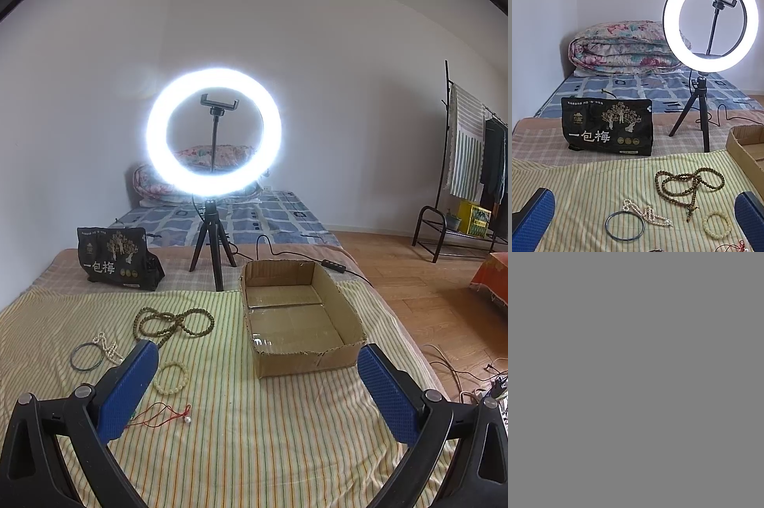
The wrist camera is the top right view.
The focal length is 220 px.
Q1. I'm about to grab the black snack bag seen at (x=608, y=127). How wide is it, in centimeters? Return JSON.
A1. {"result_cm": 13.7}

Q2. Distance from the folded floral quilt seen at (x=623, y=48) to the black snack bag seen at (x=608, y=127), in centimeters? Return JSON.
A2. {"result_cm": 84.3}

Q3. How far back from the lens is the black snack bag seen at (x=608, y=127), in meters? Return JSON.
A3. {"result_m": 0.541}

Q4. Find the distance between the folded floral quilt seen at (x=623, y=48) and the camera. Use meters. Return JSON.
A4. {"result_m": 1.235}

